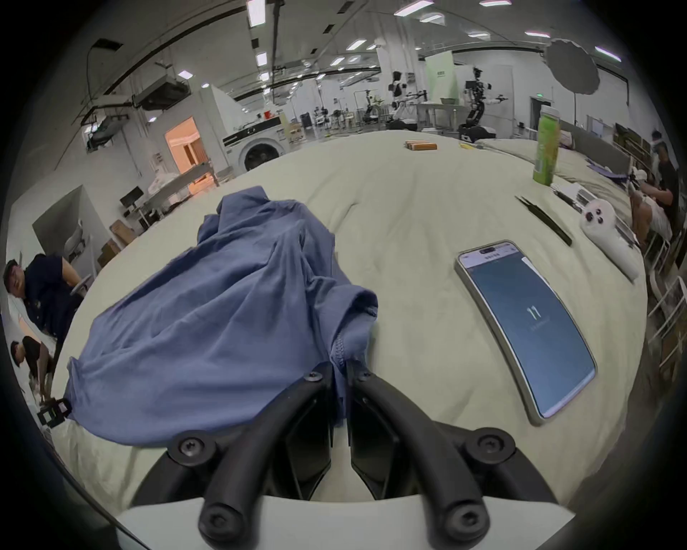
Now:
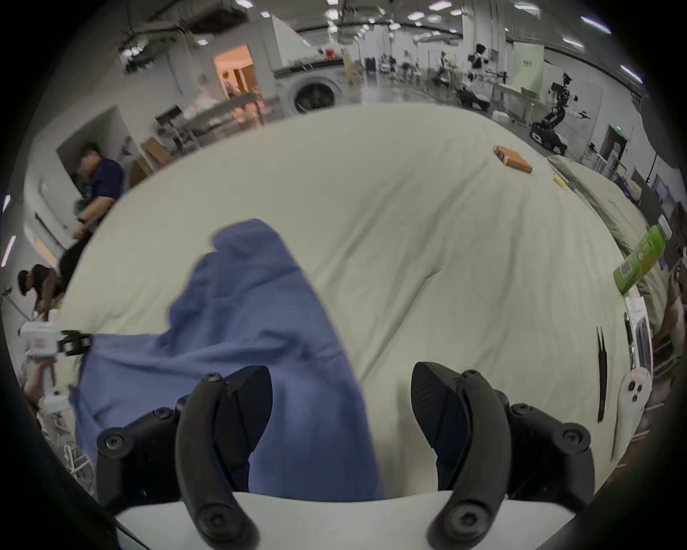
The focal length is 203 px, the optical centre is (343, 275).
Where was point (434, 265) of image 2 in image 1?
[356, 199]
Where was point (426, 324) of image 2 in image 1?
[356, 220]
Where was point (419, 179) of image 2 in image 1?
[344, 172]
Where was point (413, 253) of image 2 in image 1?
[342, 199]
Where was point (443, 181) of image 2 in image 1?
[361, 168]
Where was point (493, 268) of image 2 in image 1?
[400, 190]
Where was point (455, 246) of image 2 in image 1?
[370, 189]
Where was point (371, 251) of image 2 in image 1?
[314, 206]
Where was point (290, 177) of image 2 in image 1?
hidden
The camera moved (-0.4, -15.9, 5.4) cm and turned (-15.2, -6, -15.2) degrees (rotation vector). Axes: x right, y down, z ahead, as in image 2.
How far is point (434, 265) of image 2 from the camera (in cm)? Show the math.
Match in image 1: (356, 199)
Lens distortion: small
With the camera's turn undone = (356, 199) rotated by (15.2, 6, 15.2) degrees = (412, 138)
Parallax in y = 138 − 265 = -127 px
Pixels from centre = 138 − 275 = -137 px
Depth = (focal length × move down − pixels from centre × move ahead) / parallax = (203 × (-15.9) − (-137) × 5.4) / (-127) = (-3227.7 − (-739.8)) / (-127) = -2487.9 / (-127) = 19.6 cm
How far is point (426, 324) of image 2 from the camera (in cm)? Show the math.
Match in image 1: (356, 220)
Lens distortion: small
With the camera's turn undone = (356, 220) rotated by (15.2, 6, 15.2) degrees = (404, 165)
Parallax in y = 165 − 324 = -159 px
Pixels from centre = 165 − 275 = -110 px
Depth = (focal length × move down − pixels from centre × move ahead) / parallax = (203 × (-15.9) − (-110) × 5.4) / (-159) = (-3227.7 − (-594)) / (-159) = -2633.7 / (-159) = 16.6 cm
